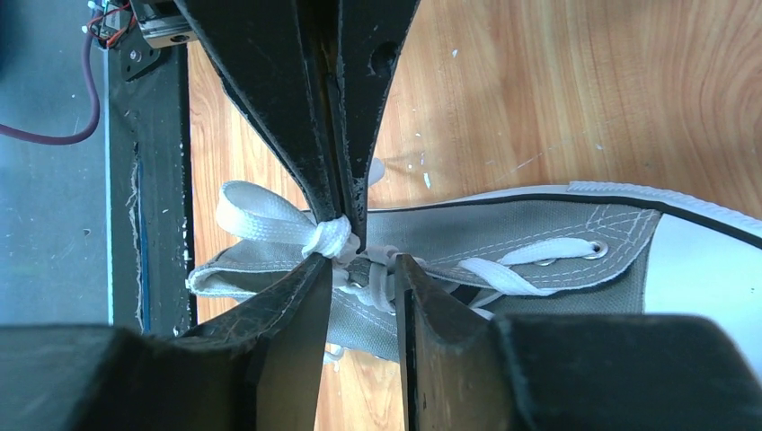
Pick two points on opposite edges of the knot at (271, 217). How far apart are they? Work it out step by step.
Actual size ≈ 4.9 cm
Edge pixels: (218, 202), (358, 242)
Size in pixels = sqrt((358 - 218)^2 + (242 - 202)^2) = 146 px
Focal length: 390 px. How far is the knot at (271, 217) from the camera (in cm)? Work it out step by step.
Distance from the camera = focal length * actual size / size in pixels = 390 * 4.9 / 146 = 13.1 cm
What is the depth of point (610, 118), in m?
0.169
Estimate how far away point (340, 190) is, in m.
0.122
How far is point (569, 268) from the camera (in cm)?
13.3
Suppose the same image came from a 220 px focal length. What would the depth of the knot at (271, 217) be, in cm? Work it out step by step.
Distance from the camera = focal length * actual size / size in pixels = 220 * 4.9 / 146 = 7.4 cm
